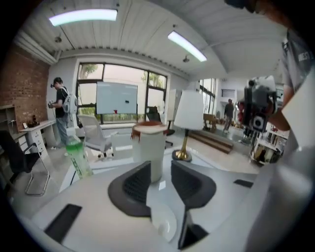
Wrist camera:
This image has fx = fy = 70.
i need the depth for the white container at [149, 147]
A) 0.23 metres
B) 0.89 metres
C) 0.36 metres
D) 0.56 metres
A) 0.23 metres
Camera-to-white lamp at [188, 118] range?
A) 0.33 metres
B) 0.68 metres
A) 0.33 metres
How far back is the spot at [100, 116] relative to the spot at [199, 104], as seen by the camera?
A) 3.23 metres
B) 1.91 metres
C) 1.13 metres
B) 1.91 metres
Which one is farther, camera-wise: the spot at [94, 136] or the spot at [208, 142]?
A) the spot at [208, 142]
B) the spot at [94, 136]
A) the spot at [208, 142]
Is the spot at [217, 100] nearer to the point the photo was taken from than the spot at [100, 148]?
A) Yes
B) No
B) No
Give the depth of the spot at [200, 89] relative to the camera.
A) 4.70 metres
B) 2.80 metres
A) 4.70 metres
